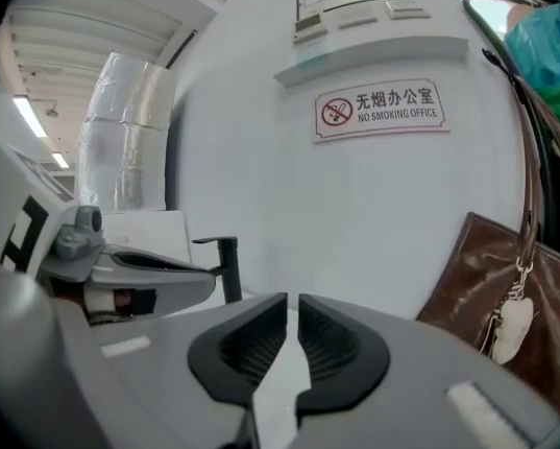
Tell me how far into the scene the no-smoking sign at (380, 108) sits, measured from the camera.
20.8 cm

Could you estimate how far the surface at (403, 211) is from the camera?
21.0 cm

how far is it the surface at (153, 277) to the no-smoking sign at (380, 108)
37.9 cm

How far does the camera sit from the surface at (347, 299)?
27.4 cm

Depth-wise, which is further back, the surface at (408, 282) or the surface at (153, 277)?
the surface at (408, 282)

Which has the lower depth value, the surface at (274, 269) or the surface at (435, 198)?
the surface at (435, 198)

